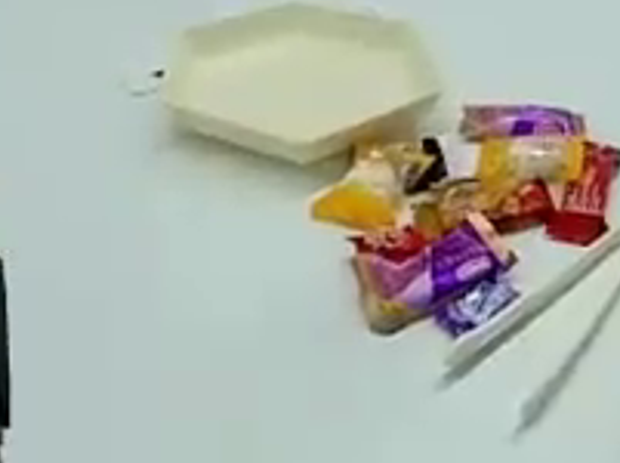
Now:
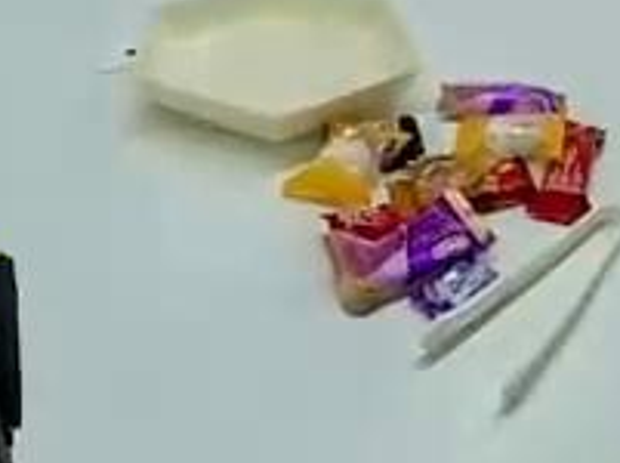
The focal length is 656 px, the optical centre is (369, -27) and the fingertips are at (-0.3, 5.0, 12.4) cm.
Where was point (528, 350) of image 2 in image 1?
[548, 367]
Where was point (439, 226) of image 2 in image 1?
[462, 248]
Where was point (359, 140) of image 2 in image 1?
[384, 163]
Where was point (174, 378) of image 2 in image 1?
[203, 395]
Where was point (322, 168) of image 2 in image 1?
[348, 190]
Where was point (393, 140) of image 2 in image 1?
[416, 162]
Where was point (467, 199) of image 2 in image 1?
[489, 221]
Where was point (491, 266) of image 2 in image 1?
[513, 286]
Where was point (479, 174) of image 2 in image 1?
[501, 196]
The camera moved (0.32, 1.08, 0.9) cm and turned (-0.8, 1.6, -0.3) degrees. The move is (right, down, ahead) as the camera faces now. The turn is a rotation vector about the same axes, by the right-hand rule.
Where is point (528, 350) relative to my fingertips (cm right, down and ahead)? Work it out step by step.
In image 1: (548, 367)
Lens distortion: too large to triangulate
Depth ≈ 24.8 cm
Right of the camera ≈ 7.0 cm
Down from the camera ≈ 16.5 cm
Offset = (right, down, depth) − fingertips = (7.0, 16.5, 24.8) − (-0.3, 5.0, 12.4) = (7.3, 11.5, 12.4) cm
Would closing now pinch that exact spot? no
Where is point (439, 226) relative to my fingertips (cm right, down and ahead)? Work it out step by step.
In image 1: (462, 248)
Lens distortion: too large to triangulate
Depth ≈ 30.3 cm
Right of the camera ≈ 3.4 cm
Down from the camera ≈ 12.4 cm
Offset = (right, down, depth) − fingertips = (3.4, 12.4, 30.3) − (-0.3, 5.0, 12.4) = (3.7, 7.4, 17.9) cm
Would closing now pinch that exact spot? no
